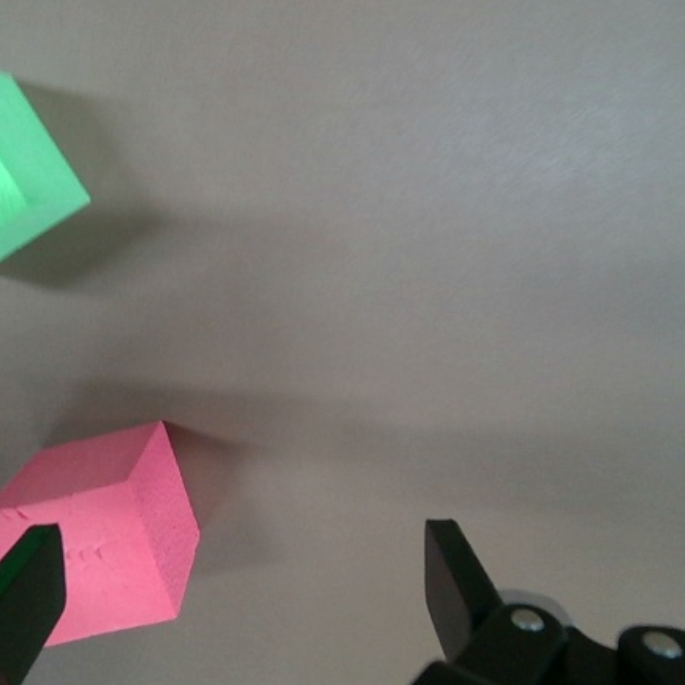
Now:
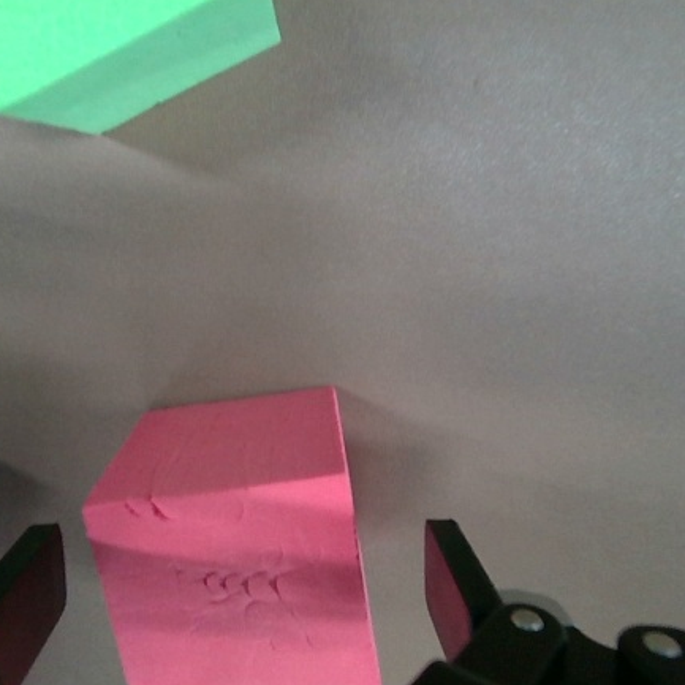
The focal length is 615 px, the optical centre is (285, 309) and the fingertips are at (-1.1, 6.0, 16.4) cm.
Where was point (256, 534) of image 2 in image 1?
[82, 523]
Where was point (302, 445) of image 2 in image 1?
[116, 464]
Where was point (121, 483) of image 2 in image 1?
[2, 499]
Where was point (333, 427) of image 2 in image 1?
[141, 450]
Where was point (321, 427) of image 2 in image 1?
[135, 451]
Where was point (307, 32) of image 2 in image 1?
[109, 189]
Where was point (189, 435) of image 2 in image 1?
[56, 464]
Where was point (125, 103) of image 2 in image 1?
out of view
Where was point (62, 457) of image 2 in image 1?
out of view
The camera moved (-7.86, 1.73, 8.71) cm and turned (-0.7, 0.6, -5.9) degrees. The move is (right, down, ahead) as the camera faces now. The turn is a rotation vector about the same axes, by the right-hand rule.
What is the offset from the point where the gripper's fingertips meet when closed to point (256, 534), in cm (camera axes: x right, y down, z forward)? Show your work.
Match in image 1: (82, 523)
Lens distortion: small
Corrected for the turn = (82, 523) rotated by (0.7, -0.6, 5.9) degrees = (55, 493)
Parallax in x = 55 − 256 = -201 px
Pixels from centre = 55 − 285 = -230 px
Depth = (focal length × move right − pixels from centre × move ahead) ÷ parallax = (615 × (-7.86) − (-230) × 8.71) ÷ (-201) = (-4833.9 − (-2003.3)) ÷ (-201) = -2830.6 ÷ (-201) = 14.1 cm
Right of the camera = (x − centre x) × depth ÷ focal length = (256 − 285) × 14.1 ÷ 615 = -0.7 cm
Down from the camera = (y − centre y) × depth ÷ focal length = (534 − 309) × 14.1 ÷ 615 = 5.2 cm
Offset = (right, down, depth) − fingertips = (-0.7, 5.2, 14.1) − (-1.1, 6.0, 16.4) = (0.4, -0.8, -2.3) cm
Is that point where the fingertips would close? maybe
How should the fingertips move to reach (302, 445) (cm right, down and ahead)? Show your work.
Match in image 1: (116, 464)
Lens distortion: small
Corrected for the turn = (116, 464) rotated by (0.7, -0.6, 5.9) degrees = (95, 438)
Parallax in x = 95 − 302 = -207 px
Pixels from centre = 95 − 285 = -190 px
Depth = (focal length × move right − pixels from centre × move ahead) ÷ parallax = (615 × (-7.86) − (-190) × 8.71) ÷ (-207) = (-4833.9 − (-1654.9)) ÷ (-207) = -3179 ÷ (-207) = 15.4 cm
Right of the camera = (x − centre x) × depth ÷ focal length = (302 − 285) × 15.4 ÷ 615 = 0.4 cm
Down from the camera = (y − centre y) × depth ÷ focal length = (445 − 309) × 15.4 ÷ 615 = 3.4 cm
Offset = (right, down, depth) − fingertips = (0.4, 3.4, 15.4) − (-1.1, 6.0, 16.4) = (1.5, -2.6, -1.0) cm
Is that point where the fingertips would close? no
